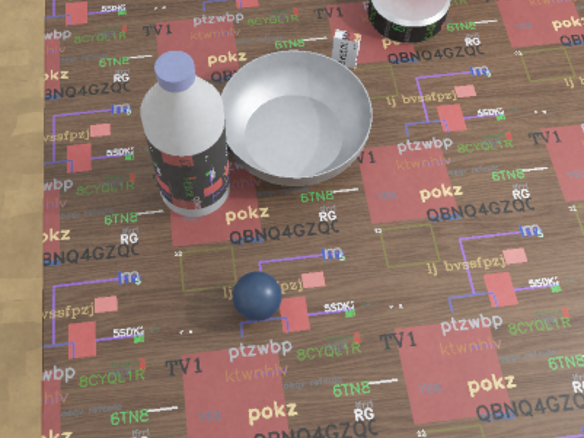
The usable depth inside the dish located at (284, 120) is 4.1 centimetres.
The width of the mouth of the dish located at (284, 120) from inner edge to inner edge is 14.5 centimetres.
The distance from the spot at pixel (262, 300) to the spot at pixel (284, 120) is 21.4 centimetres.
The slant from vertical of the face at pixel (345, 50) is 0°.
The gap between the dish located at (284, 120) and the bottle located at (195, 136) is 0.4 centimetres.
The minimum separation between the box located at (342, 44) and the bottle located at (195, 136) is 16.0 centimetres.
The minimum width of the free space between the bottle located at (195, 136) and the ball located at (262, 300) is 8.2 centimetres.
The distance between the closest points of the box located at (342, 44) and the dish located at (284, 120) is 1.8 centimetres.
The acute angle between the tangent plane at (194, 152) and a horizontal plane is 90°.
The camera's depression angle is 63°.
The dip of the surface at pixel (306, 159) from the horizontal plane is 0°.
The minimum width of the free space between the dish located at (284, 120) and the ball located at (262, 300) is 8.9 centimetres.
